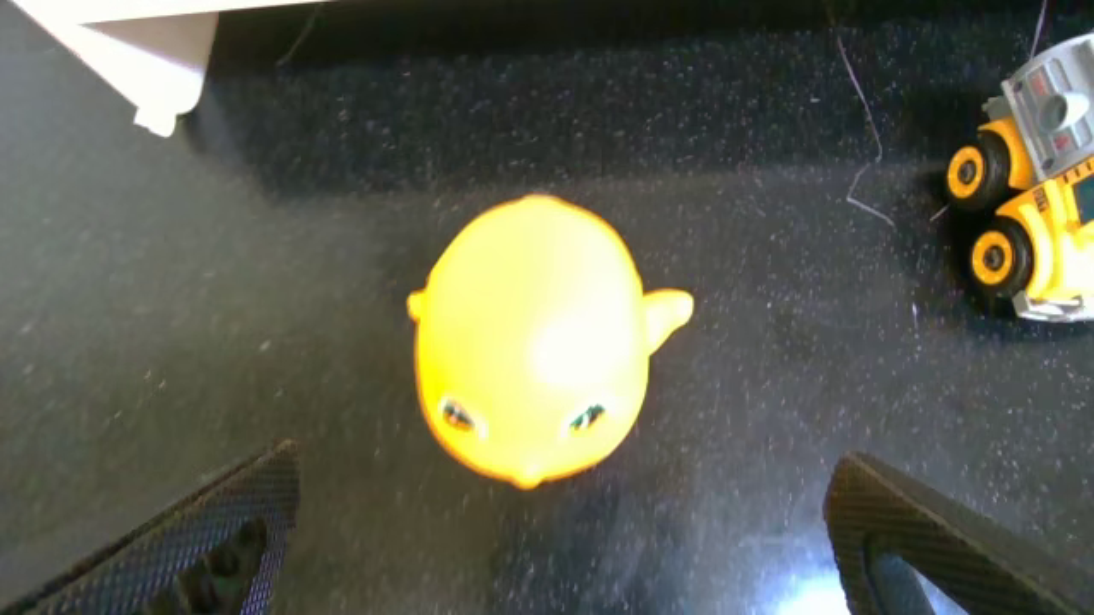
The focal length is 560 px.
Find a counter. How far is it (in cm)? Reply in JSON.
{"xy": [205, 308], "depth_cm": 28.1}
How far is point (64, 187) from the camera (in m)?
0.32
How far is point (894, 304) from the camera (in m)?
0.25
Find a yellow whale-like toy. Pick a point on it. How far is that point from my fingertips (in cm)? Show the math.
Where the fingertips would meet: at (536, 513), depth ≈ 9.6 cm
Yellow whale-like toy: at (534, 342), depth ≈ 12.0 cm
Forward = object depth - fingertip depth = 12.0 - 9.6 = 2.4 cm
Right of the fingertips ≈ 0.0 cm
Down from the fingertips ≈ -2.8 cm
Total distance = √(forward² + right² + down²) = √(2.4² + 0.0² + (-2.8)²) = 3.7 cm
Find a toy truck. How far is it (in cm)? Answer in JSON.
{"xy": [1035, 188], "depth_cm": 21.8}
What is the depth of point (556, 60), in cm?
31.1
